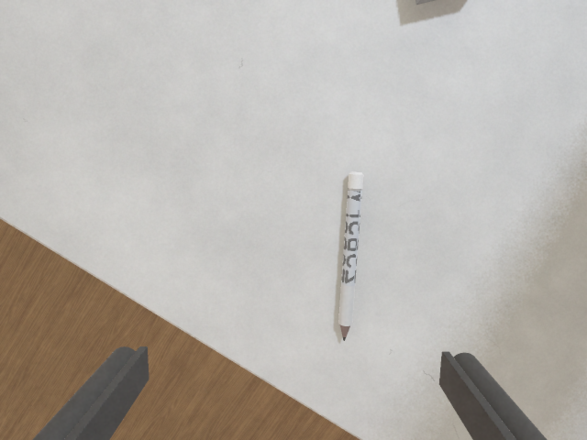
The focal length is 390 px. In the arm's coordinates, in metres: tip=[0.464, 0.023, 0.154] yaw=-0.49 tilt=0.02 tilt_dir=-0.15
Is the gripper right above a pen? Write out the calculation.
Pen: pixel (350, 251)
Spot straight below the gripper: (291, 259)
Gap right in the image ≈ 0.029 m
Gap up in the image ≈ 0.007 m
Image right, in the arm's axes = (cos(yaw), sin(yaw)) = (cos(-0.49), sin(-0.49)) = (0.882, -0.471)
Image up, in the arm's axes = (-sin(yaw), cos(yaw)) = (0.471, 0.882)
Move = gap right × image right + gap up × image up = 0.029 × (0.882, -0.471) + 0.007 × (0.471, 0.882) = (0.029, -0.007) m
Goal = tip + move = (0.464, 0.023) + (0.029, -0.007) = (0.493, 0.016) m
Length of the move = √(0.029² + (-0.007)²) = 0.030 m
Lined up (within 0.02 m)? 0.030 ≥ 0.02, so no
